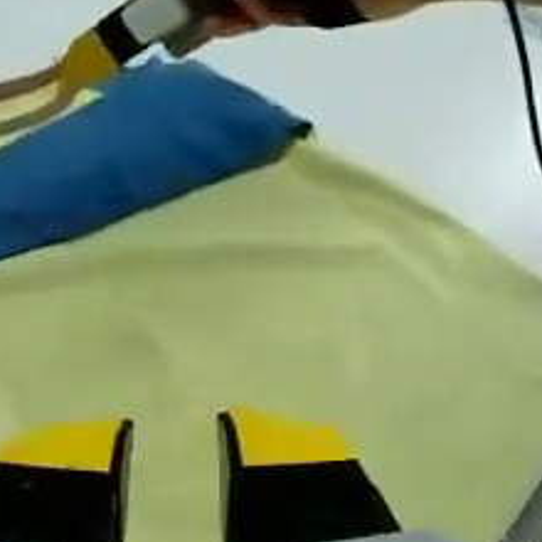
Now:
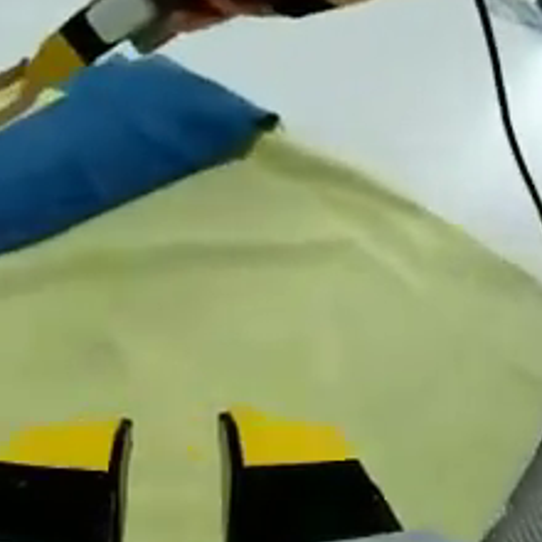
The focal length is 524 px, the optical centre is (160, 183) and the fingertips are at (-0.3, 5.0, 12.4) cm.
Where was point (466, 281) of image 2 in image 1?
[495, 293]
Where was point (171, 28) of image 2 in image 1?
[204, 33]
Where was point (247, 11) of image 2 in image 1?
[279, 20]
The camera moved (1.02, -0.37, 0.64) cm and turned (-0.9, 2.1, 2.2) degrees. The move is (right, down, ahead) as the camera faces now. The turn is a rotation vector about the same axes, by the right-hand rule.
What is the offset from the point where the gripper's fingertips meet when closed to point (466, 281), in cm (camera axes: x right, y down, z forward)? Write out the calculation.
Match in image 1: (495, 293)
Lens distortion: too large to triangulate
Estimated depth ≈ 25.2 cm
Right of the camera ≈ 17.1 cm
Down from the camera ≈ 5.5 cm
From the fingertips = (right, down, depth) - fingertips = (17.1, 5.5, 25.2) - (-0.3, 5.0, 12.4) = (17.4, 0.5, 12.8) cm
Between the fingers? no
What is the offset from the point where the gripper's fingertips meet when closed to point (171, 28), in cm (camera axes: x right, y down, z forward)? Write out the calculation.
Match in image 1: (204, 33)
Lens distortion: small
With the camera's turn undone = (204, 33) rotated by (0.9, -2.1, -2.2) degrees = (179, 23)
Shift in x = 179 - 171 = 8 px, too small to triangulate
Estimated depth ≈ 26.3 cm
Right of the camera ≈ 0.6 cm
Down from the camera ≈ -8.0 cm
From the fingertips = (right, down, depth) - fingertips = (0.6, -8.0, 26.3) - (-0.3, 5.0, 12.4) = (0.9, -13.0, 13.9) cm
Between the fingers? no
